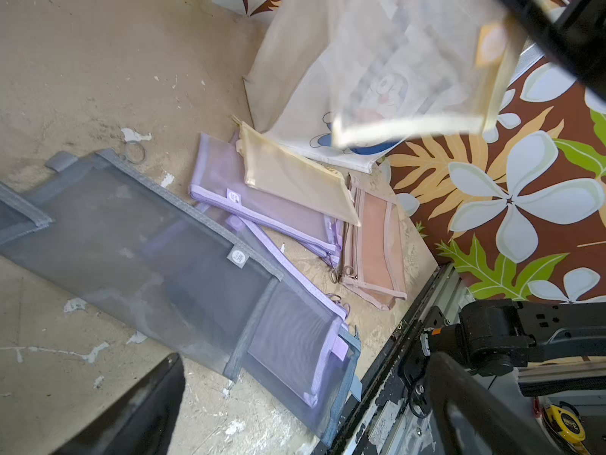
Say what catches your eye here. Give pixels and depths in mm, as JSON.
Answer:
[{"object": "grey pouch", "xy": [134, 244], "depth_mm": 247}, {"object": "tabletop", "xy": [64, 79], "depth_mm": 276}]

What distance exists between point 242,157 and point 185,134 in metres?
0.08

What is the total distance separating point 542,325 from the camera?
0.33 meters

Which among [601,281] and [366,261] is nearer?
[366,261]

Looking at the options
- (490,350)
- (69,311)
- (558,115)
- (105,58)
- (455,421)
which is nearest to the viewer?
(455,421)

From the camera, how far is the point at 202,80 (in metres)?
0.41

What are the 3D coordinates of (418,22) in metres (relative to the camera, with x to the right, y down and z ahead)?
(0.066, -0.110, 0.143)

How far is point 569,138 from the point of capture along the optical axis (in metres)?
0.47

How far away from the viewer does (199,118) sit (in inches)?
14.47

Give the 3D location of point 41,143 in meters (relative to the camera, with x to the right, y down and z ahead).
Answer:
(-0.241, -0.072, 0.238)

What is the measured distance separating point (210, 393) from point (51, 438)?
4.04 inches

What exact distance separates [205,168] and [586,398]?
870 millimetres

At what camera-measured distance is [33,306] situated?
191 mm

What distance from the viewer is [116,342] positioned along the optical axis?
21.0 centimetres

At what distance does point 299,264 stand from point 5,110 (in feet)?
1.07

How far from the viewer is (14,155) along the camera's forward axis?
8.76 inches

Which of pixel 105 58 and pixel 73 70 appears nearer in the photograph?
pixel 73 70

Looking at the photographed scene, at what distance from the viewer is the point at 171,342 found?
0.23 metres
